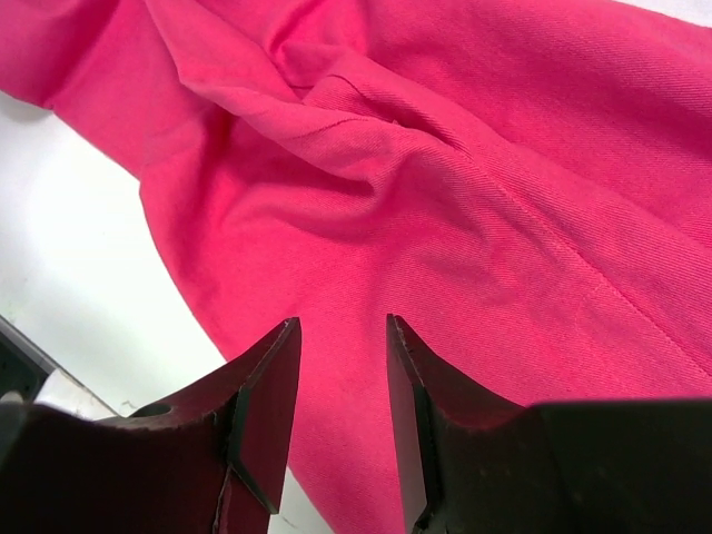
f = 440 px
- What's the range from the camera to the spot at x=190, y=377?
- Estimated at 32.7 cm.
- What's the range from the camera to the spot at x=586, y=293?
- Estimated at 23.1 cm.
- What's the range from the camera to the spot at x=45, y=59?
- Estimated at 43.1 cm.
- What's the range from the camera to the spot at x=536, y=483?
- Estimated at 3.4 cm.
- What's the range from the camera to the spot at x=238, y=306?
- Estimated at 32.2 cm.
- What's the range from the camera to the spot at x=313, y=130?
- Estimated at 24.5 cm.
